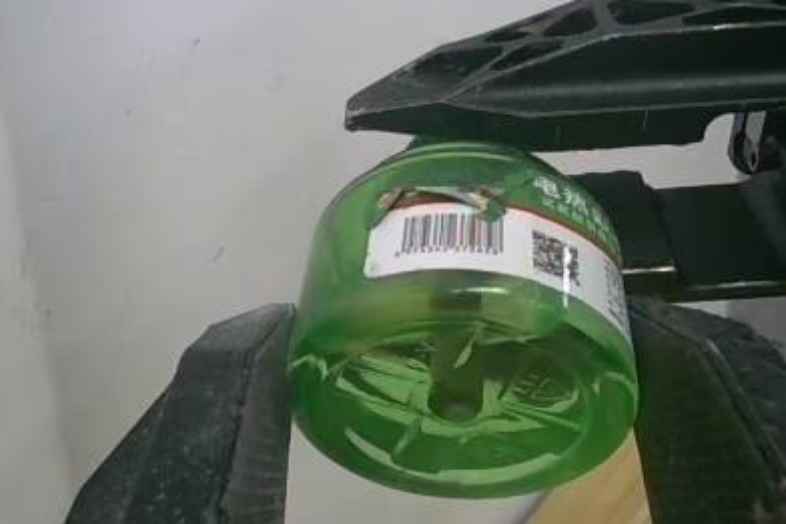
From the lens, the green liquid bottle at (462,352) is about 0.086 m away.
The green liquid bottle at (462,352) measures 0.037 m across.
